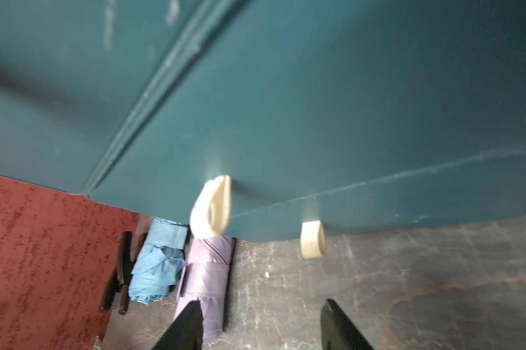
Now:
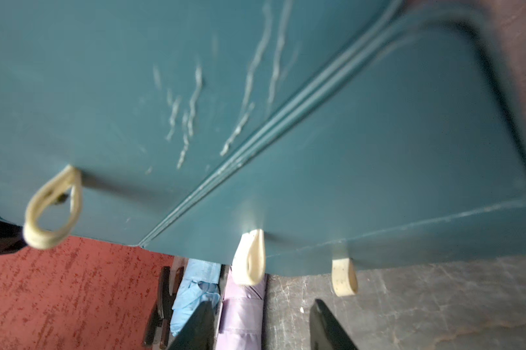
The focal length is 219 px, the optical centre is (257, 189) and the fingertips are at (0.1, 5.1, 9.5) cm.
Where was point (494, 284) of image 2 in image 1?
[455, 250]
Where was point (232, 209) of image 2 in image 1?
[192, 140]
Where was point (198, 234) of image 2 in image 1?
[154, 180]
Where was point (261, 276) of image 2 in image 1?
[225, 231]
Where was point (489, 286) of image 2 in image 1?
[449, 251]
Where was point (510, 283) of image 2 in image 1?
[470, 249]
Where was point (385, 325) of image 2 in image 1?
[347, 289]
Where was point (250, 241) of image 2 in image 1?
[214, 187]
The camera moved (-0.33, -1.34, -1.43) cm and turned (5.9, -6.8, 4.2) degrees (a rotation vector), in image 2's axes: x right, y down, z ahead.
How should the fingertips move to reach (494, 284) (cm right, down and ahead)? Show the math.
Same point in image 1: (455, 250)
Lens distortion: small
Corrected for the turn = (455, 250) rotated by (-5.9, 6.8, -4.2) degrees = (522, 267)
Parallax in x = 522 - 494 = 28 px
Pixels from centre = 522 - 257 = 265 px
Depth = (focal length × move right - pixels from centre × move ahead) / parallax = (219 × (-0.33) - 265 × (-1.43)) / 28 = (-72.27 - (-378.95)) / 28 = 306.68 / 28 = 11.0 cm
Right of the camera ≈ 11.9 cm
Down from the camera ≈ 4.5 cm
From the fingertips = (right, down, depth) - fingertips = (11.9, 4.5, 11.0) - (0.1, 5.1, 9.5) = (11.8, -0.6, 1.5) cm
Would closing now pinch that exact spot? no
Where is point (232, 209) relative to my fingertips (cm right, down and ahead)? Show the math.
Same point in image 1: (192, 140)
Lens distortion: small, but non-square pixels can throw off triangulation
Estimated depth ≈ 8.5 cm
Right of the camera = (x - centre x) × depth / focal length = (232 - 257) × 8.5 / 219 = -1.0 cm
Down from the camera = (y - centre y) × depth / focal length = (209 - 189) × 8.5 / 219 = 0.8 cm
From the fingertips = (right, down, depth) - fingertips = (-1.0, 0.8, 8.5) - (0.1, 5.1, 9.5) = (-1.1, -4.3, -1.0) cm
Would closing now pinch that exact spot? no
